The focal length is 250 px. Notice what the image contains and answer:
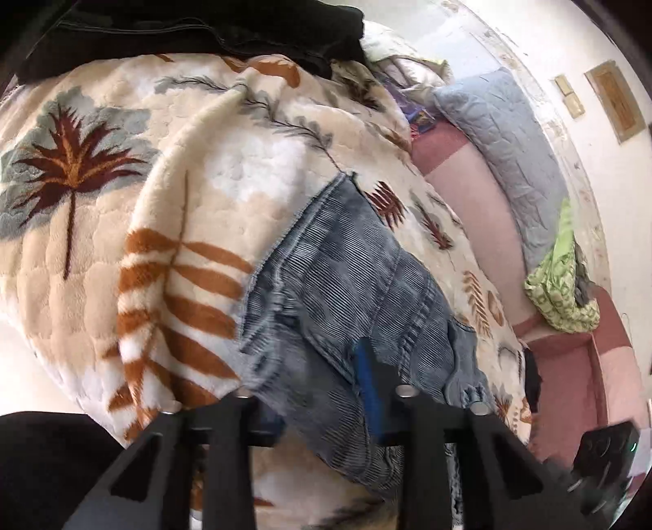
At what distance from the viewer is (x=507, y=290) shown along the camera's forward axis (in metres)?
0.645

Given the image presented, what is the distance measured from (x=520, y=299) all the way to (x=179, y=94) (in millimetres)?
940

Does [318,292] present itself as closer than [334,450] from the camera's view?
No

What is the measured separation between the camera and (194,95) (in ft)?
0.477

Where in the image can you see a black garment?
[195, 32]

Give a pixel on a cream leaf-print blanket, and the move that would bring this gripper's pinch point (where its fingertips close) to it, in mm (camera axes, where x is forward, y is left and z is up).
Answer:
(122, 195), offset (-39, 104, 78)

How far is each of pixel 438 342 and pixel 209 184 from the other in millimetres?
187

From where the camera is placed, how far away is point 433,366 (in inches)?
6.15

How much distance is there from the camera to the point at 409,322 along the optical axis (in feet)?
0.522

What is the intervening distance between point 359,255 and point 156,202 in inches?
4.68

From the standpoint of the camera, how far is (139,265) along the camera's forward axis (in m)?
0.082

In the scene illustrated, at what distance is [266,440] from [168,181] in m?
0.123

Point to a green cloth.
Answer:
(562, 281)

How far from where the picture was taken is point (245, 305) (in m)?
0.113

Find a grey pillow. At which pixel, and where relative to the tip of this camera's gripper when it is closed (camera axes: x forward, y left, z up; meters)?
(501, 150), offset (0.340, -0.467, 0.375)

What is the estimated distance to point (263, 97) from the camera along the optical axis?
201 mm

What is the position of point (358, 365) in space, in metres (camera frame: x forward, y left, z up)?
(0.100, -0.014, -0.036)

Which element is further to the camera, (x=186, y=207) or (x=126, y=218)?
(x=186, y=207)

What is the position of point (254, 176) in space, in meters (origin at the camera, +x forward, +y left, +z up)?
(0.155, 0.048, 0.070)

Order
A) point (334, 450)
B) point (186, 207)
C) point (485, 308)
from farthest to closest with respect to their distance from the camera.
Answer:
point (485, 308) → point (186, 207) → point (334, 450)

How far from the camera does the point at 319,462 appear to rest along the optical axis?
117 millimetres
